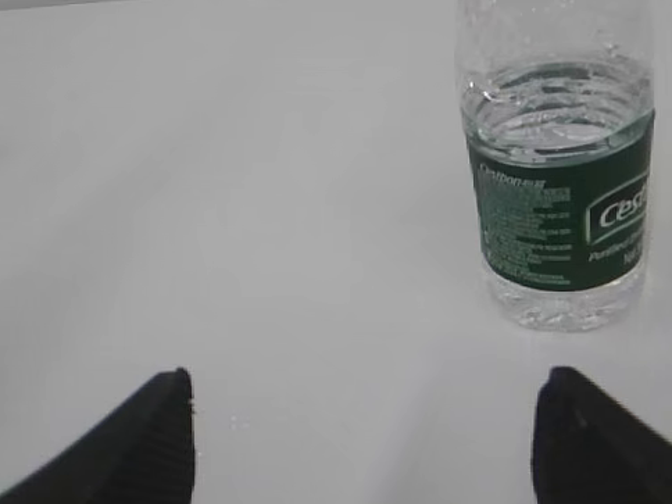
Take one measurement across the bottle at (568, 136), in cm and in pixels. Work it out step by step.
True size: about 5.7 cm
Edges: (465, 136), (651, 136)
Apparent size = 651 - 465 = 186 px
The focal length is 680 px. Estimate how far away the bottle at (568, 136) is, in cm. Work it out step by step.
Depth = focal length * true size / apparent size = 680 * 5.7 / 186 = 20.8 cm
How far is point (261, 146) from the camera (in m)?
0.412
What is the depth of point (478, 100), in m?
0.208
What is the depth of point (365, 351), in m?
0.273
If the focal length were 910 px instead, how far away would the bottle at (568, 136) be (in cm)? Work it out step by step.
Depth = focal length * true size / apparent size = 910 * 5.7 / 186 = 27.9 cm
